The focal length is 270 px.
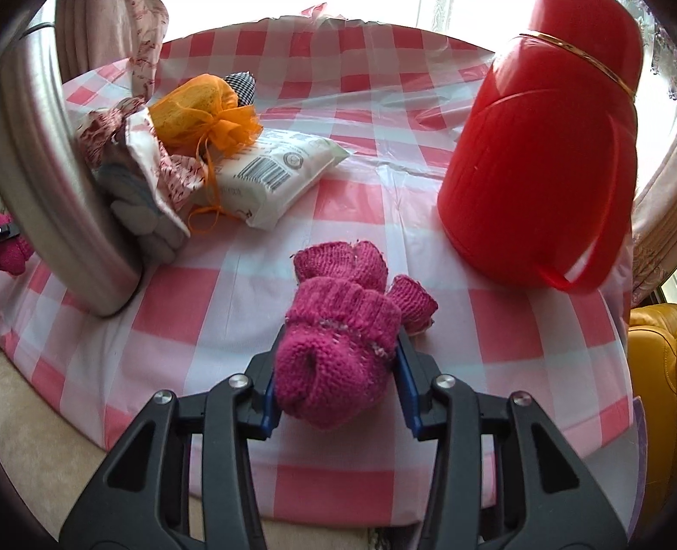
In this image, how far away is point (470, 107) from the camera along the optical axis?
29.3 cm

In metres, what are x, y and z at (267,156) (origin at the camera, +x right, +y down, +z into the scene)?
(-0.051, -0.085, 0.173)

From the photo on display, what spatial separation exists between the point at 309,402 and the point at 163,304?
12.9cm

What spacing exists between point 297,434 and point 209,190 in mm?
165

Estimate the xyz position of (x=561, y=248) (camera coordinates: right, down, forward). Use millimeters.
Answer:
(132, -14, 116)

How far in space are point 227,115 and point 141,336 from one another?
0.17 metres

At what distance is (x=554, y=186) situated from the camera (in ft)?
0.33

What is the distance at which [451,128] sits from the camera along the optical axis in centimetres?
31.1

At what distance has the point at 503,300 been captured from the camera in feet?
0.53

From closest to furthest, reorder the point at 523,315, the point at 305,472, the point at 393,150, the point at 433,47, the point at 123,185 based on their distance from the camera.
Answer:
the point at 305,472
the point at 123,185
the point at 523,315
the point at 393,150
the point at 433,47

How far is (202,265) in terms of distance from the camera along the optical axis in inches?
6.58

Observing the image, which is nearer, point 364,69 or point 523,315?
point 523,315

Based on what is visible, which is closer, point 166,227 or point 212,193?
point 166,227

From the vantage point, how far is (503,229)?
0.453ft

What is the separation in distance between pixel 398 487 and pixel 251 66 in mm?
606

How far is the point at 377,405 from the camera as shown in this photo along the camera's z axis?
0.12 metres

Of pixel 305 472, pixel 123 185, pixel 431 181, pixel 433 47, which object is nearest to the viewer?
pixel 305 472

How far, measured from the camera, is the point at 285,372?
79 millimetres

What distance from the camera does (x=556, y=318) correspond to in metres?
0.15

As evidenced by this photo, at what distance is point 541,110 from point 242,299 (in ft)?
0.66

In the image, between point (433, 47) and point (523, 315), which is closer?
point (523, 315)

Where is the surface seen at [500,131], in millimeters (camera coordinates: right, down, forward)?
(91, -80, 113)

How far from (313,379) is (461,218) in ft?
0.48
